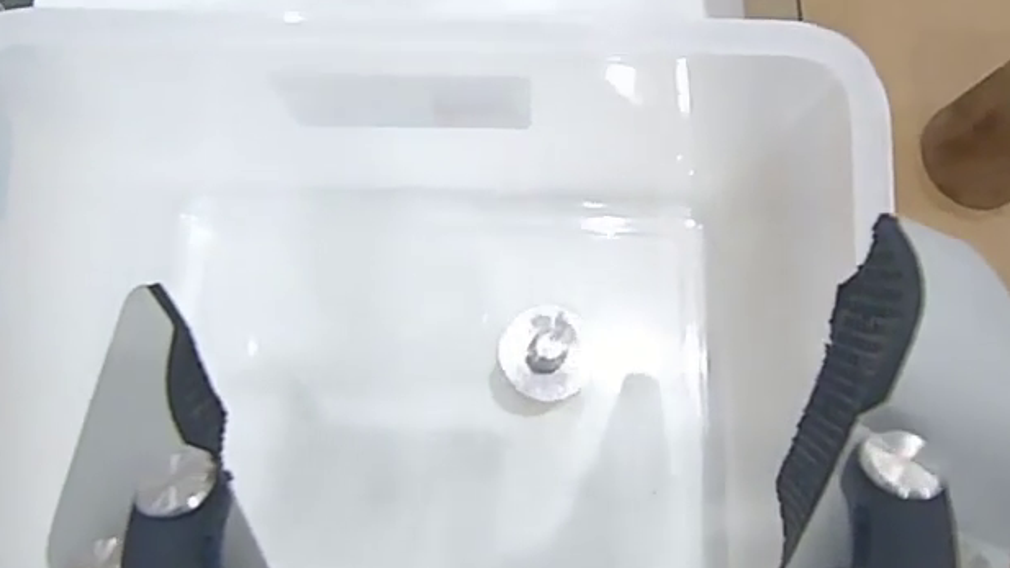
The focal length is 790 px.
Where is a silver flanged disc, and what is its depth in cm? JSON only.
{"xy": [541, 347], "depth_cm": 19.4}
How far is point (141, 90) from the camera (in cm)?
18.7
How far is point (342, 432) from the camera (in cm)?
23.8
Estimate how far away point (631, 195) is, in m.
0.25
